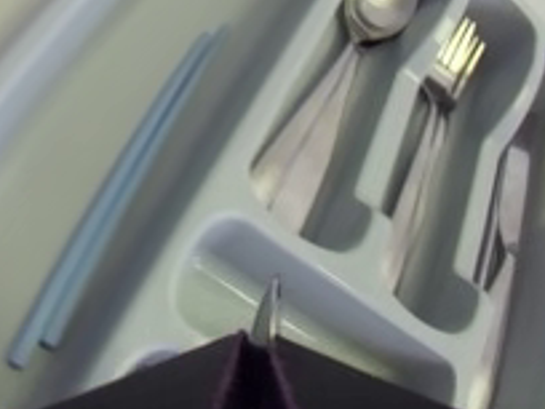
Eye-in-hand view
far object point column 484, row 116 vs point column 313, row 25: point column 484, row 116
point column 118, row 153 camera depth (centimetres): 25
further back: point column 140, row 172 or point column 303, row 143: point column 303, row 143
measured depth of point column 458, row 207 (centimetres): 31
point column 503, row 113 depth estimate (centimetres): 33
